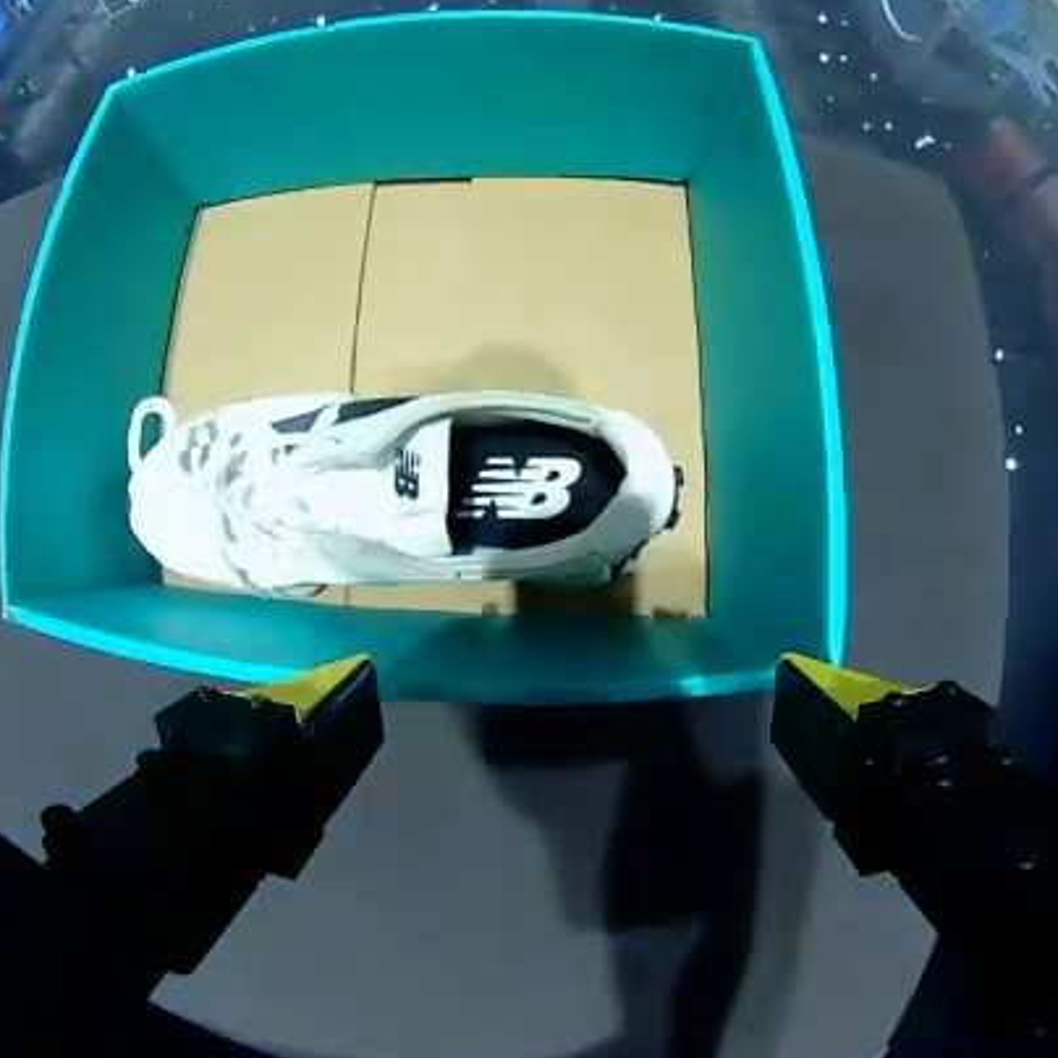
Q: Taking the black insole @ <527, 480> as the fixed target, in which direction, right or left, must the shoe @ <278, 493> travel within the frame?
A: right
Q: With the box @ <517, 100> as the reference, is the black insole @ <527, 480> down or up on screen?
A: down
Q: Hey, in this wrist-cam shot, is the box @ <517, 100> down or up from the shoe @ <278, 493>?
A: up
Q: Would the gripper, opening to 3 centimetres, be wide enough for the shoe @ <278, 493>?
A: no
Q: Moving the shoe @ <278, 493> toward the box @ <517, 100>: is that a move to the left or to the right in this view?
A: right
